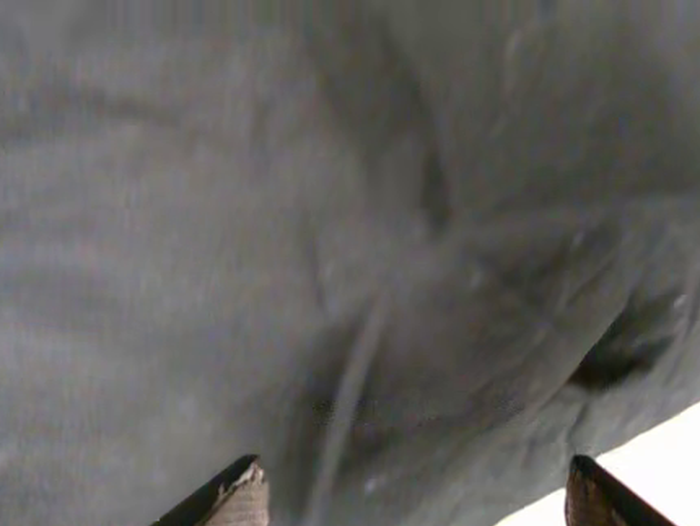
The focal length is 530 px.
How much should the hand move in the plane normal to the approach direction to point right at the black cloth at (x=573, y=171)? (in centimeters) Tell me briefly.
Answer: You'd move 5 centimeters to the right and 3 centimeters up.
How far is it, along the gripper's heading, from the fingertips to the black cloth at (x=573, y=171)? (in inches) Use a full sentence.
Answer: Counting only the direction the gripper points, the black cloth at (x=573, y=171) is ahead of the jaw tips by 4 inches.
